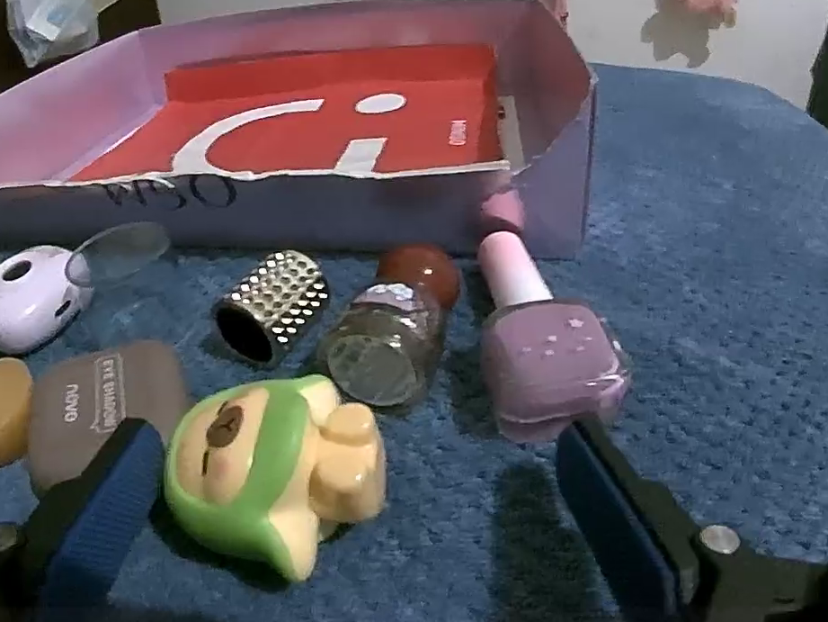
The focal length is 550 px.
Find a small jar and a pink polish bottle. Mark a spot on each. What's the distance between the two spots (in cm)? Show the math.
Small jar: pixel (383, 347), depth ~ 13.5 cm
Pink polish bottle: pixel (553, 366), depth ~ 12.7 cm
Difference across the image ~ 4.2 cm
Depth difference = 13.5 - 12.7 = 0.8 cm
Straight-line distance = sqrt(difference across the image**2 + depth difference**2) = sqrt(4.2**2 + 0.8**2) = 4.3 cm
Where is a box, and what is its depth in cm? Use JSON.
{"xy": [13, 159], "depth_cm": 28.6}
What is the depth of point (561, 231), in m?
0.19
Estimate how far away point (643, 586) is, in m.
0.07
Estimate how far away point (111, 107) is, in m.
0.37
